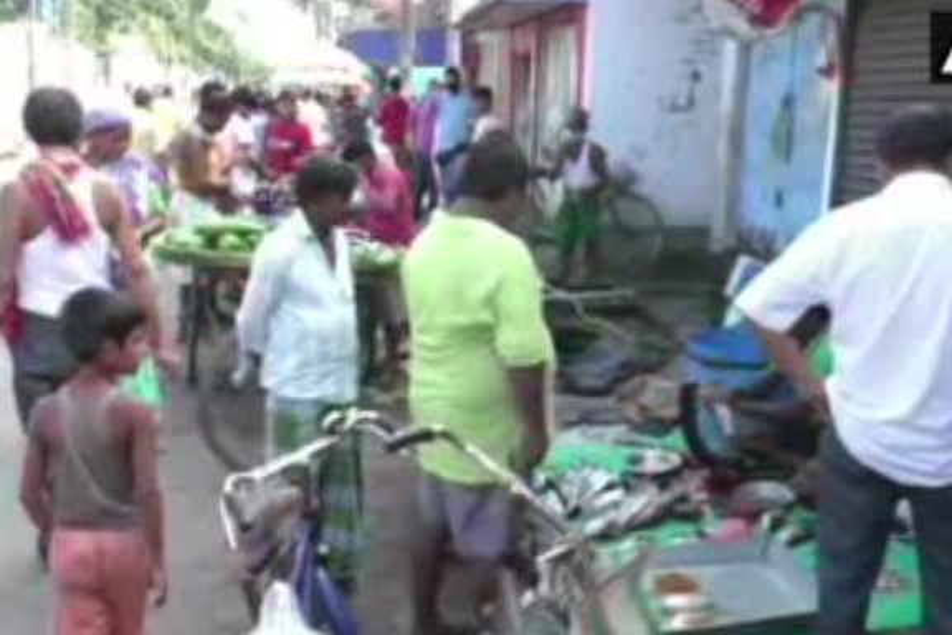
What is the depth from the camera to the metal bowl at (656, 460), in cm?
705.1
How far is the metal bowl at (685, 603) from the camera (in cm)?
493.4
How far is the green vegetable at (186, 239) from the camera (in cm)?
883.6
